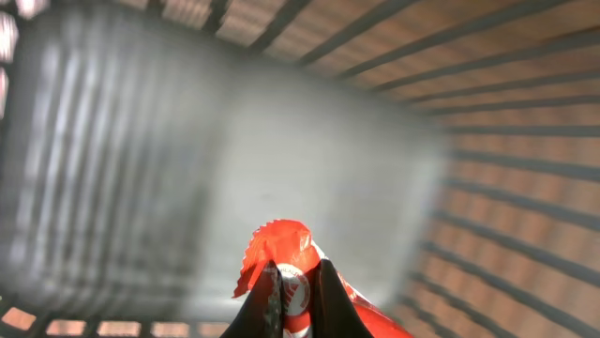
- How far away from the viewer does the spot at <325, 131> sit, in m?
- around 0.261 metres
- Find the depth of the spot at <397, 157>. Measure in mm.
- around 287 millimetres
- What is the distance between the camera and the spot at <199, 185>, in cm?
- around 23.7 centimetres
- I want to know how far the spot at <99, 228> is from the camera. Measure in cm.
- around 22.0 centimetres
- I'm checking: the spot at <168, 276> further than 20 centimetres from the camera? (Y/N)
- Y
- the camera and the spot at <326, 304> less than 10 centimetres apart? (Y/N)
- Y
